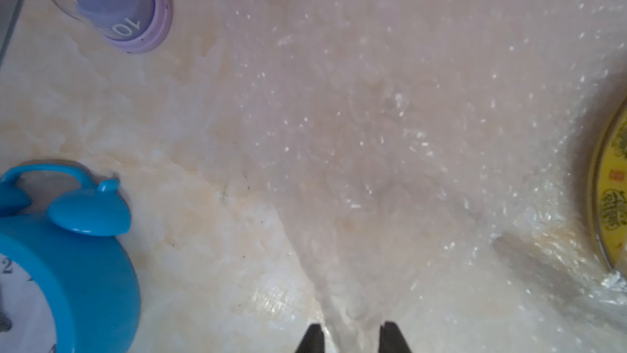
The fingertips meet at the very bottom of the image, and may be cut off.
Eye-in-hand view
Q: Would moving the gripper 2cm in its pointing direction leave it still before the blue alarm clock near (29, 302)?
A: yep
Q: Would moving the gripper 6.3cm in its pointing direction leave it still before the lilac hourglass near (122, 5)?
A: yep
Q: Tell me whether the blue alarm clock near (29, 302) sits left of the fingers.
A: yep
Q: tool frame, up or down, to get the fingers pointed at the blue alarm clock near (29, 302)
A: down
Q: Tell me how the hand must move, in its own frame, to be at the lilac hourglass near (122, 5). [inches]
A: left by 4.7, up by 4.0, forward by 4.2
